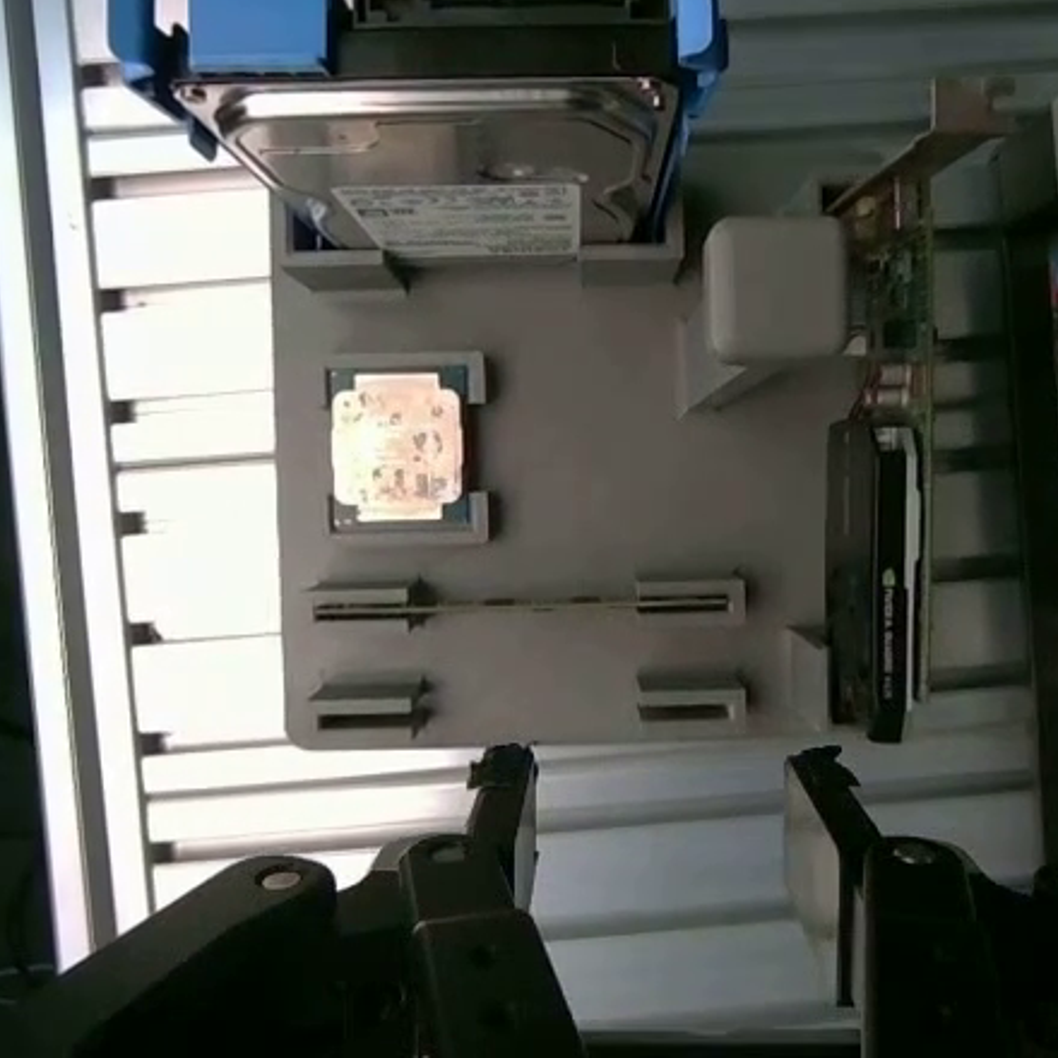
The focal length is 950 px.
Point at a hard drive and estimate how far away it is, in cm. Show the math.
Location: (426, 126)
Edges: (170, 110), (694, 117)
Apparent size = √((694 - 170)² + (117 - 110)²) = 524 px
Physical size ≈ 11.0 cm
Depth = focal length · physical size / apparent size = 950 · 11.0 / 524 = 19.9 cm
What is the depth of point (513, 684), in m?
0.334
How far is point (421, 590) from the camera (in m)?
0.332
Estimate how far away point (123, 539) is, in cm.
33.9
